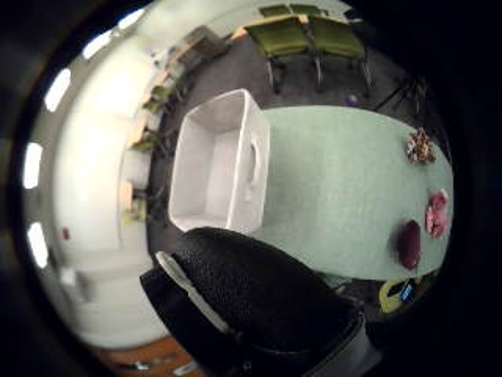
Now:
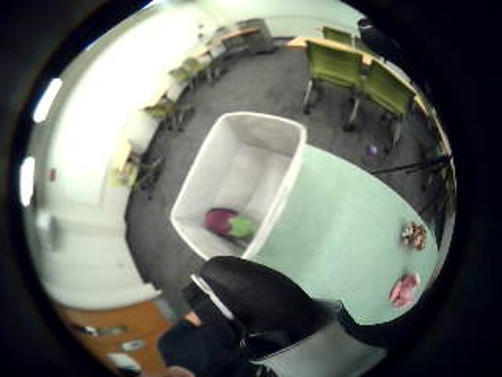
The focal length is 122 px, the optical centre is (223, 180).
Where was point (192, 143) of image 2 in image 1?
hidden
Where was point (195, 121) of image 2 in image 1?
hidden
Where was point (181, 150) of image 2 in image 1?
hidden
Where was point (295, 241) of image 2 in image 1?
[294, 199]
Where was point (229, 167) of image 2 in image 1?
[210, 158]
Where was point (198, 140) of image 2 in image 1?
hidden
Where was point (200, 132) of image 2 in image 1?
hidden
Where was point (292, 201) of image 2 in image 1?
[275, 163]
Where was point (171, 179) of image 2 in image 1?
hidden
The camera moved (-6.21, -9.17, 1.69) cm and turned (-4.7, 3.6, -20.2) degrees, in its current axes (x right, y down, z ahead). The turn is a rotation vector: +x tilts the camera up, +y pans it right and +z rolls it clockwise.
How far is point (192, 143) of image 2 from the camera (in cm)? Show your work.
Same point in image 1: hidden, so can't triangulate
Estimated depth ≈ 177.2 cm
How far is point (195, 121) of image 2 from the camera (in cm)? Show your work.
Same point in image 1: hidden, so can't triangulate
Estimated depth ≈ 190.1 cm
